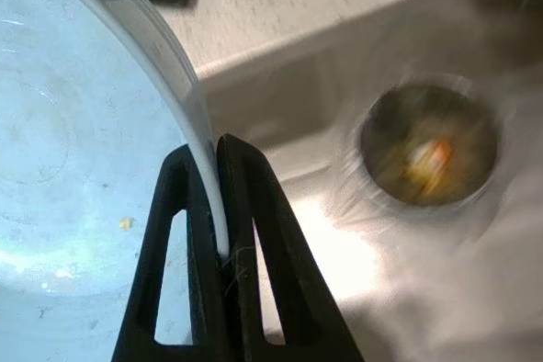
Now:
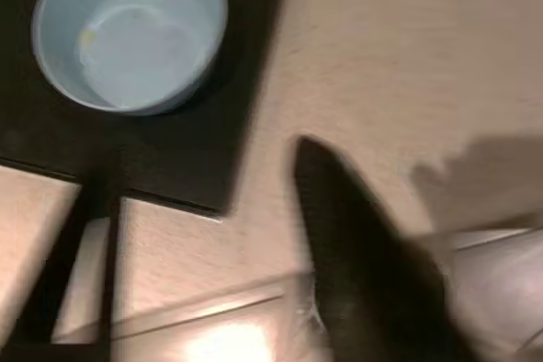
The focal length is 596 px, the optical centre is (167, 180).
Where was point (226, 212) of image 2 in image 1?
[190, 6]
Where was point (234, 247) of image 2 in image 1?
[197, 40]
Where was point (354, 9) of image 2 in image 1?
out of view
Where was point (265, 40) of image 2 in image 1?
out of view
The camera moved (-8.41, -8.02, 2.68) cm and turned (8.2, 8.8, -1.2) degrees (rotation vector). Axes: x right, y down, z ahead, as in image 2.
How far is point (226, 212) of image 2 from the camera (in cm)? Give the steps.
Match in image 1: (190, 6)
Lens distortion: small
Without the rotation = (190, 6) rotated by (-8.2, -8.8, 1.2) degrees = (101, 94)
Disparity in x = 101 − 226 = -125 px
Pixels from centre = 101 − 167 = -66 px
Depth = (focal length × move right − pixels from centre × move ahead) / disparity = (596 × (-8.41) − (-66) × 2.68) / (-125) = (-5012.36 − (-176.88)) / (-125) = -4835.48 / (-125) = 38.7 cm
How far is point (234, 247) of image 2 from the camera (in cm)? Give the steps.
Match in image 1: (197, 40)
Lens distortion: small
Without the rotation = (197, 40) rotated by (-8.2, -8.8, 1.2) degrees = (107, 127)
Disparity in x = 107 − 234 = -127 px
Pixels from centre = 107 − 167 = -60 px
Depth = (focal length × move right − pixels from centre × move ahead) / disparity = (596 × (-8.41) − (-60) × 2.68) / (-127) = (-5012.36 − (-160.8)) / (-127) = -4851.56 / (-127) = 38.2 cm
